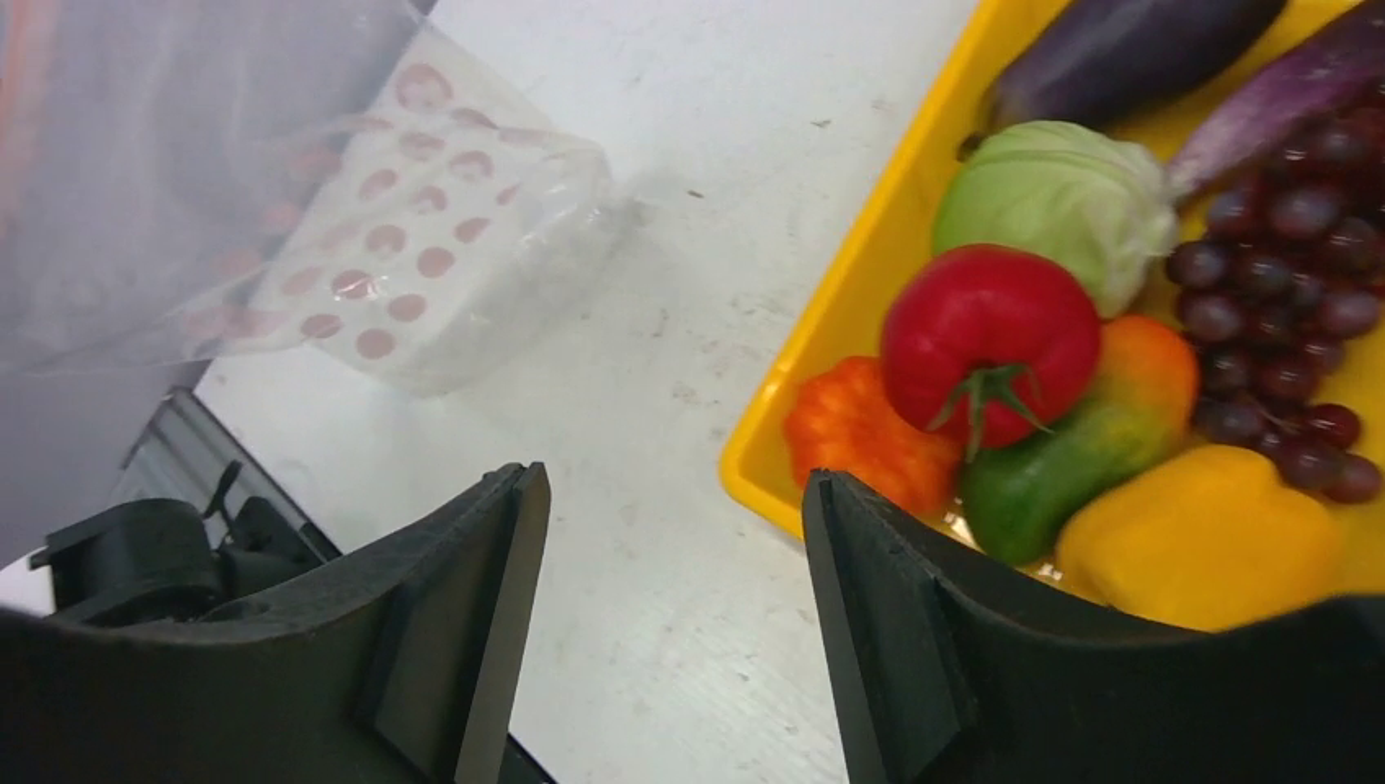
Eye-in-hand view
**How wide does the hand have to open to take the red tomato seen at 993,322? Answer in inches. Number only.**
2.9

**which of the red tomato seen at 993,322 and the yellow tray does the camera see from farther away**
yellow tray

